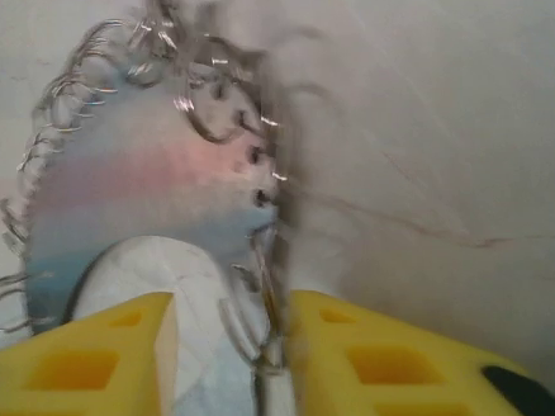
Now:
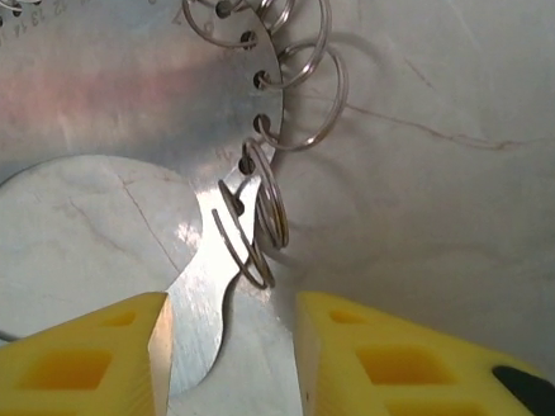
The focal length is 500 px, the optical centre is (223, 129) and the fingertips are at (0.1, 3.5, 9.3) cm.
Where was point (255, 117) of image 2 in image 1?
[259, 207]
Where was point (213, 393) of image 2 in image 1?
out of view
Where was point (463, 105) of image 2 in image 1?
[444, 200]
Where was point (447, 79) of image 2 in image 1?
[426, 172]
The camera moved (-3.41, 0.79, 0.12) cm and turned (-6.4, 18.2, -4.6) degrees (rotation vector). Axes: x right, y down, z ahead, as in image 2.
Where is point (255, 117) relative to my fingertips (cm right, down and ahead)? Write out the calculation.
Same point in image 1: (259, 207)
Lens distortion: small
Corrected for the turn = (259, 207) rotated by (6.4, -18.2, 4.6) degrees = (94, 148)
Shift in x = 94 − 255 = -161 px
Pixels from centre = 94 − 223 = -129 px
Depth = (focal length × move right − pixels from centre × move ahead) / shift = (500 × (-3.41) − (-129) × 0.12) / (-161) = (-1705 − (-15.48)) / (-161) = -1689.52 / (-161) = 10.5 cm
Right of the camera = (x − centre x) × depth / focal length = (255 − 223) × 10.5 / 500 = 0.7 cm
Down from the camera = (y − centre y) × depth / focal length = (117 − 129) × 10.5 / 500 = -0.3 cm
Offset = (right, down, depth) − fingertips = (0.7, -0.3, 10.5) − (0.1, 3.5, 9.3) = (0.6, -3.8, 1.2) cm
Is that point where the fingertips would close? no
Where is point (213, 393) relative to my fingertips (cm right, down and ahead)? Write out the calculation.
Same point in image 1: out of view, so can't triangulate
Estimated depth ≈ 11.5 cm
Right of the camera = (x − centre x) × depth / focal length = (213 − 223) × 11.5 / 500 = -0.2 cm
Down from the camera = (y − centre y) × depth / focal length = (393 − 129) × 11.5 / 500 = 6.1 cm
Offset = (right, down, depth) − fingertips = (-0.2, 6.1, 11.5) − (0.1, 3.5, 9.3) = (-0.3, 2.6, 2.2) cm
Is that point where the fingertips would close? no
